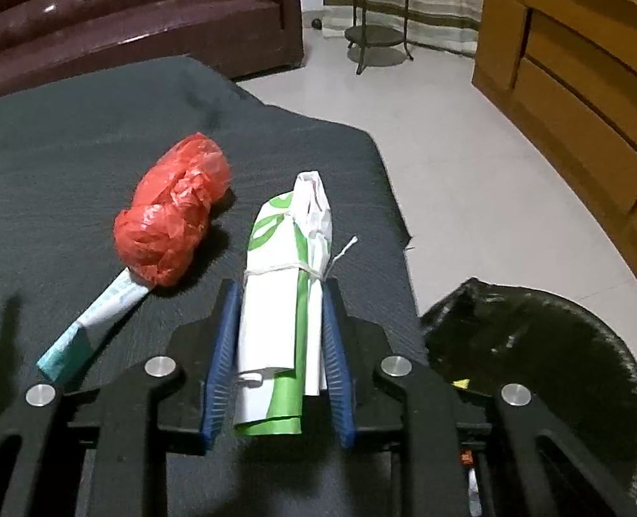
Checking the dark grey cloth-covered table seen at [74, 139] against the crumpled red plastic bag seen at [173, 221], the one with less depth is the crumpled red plastic bag.
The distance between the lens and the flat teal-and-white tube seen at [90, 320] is 16.4 centimeters.
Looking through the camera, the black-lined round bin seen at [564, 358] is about 30.7 centimeters away.
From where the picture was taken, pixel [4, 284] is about 18.8 centimeters away.
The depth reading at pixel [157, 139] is 29.4 centimeters.
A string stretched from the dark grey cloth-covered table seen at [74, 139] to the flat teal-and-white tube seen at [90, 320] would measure 23.3 centimeters.
